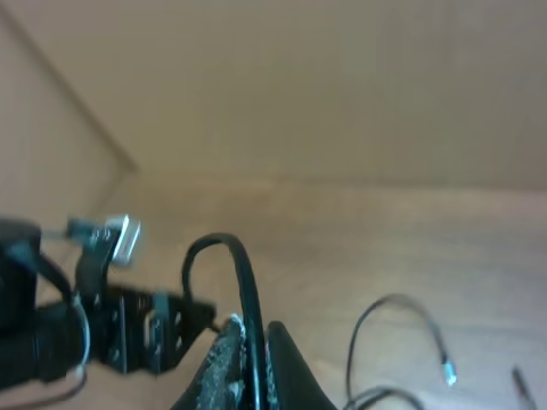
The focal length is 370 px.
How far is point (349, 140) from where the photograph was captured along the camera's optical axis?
2.343 ft

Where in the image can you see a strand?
(243,284)

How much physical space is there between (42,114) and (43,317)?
2.606 feet

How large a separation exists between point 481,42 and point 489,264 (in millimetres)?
338

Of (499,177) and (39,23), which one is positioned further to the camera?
(39,23)

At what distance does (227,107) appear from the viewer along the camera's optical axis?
0.75 m

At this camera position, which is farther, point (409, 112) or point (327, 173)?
point (327, 173)

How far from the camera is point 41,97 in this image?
2.893 ft

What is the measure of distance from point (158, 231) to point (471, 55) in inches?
29.22

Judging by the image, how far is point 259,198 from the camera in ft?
2.85

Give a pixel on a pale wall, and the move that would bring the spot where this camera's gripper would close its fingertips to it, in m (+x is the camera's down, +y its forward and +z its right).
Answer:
(359, 92), offset (-0.222, 0.525, 0.146)

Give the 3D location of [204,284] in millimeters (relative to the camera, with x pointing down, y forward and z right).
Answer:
(165, 770, -145)

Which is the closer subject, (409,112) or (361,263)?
(409,112)

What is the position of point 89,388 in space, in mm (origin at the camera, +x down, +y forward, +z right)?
(360, 711, -361)

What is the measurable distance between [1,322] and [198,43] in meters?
0.55

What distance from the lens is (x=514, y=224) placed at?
62.9 centimetres

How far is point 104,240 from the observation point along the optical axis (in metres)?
0.33

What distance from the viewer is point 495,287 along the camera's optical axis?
579 mm

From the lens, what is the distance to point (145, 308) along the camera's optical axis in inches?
12.25
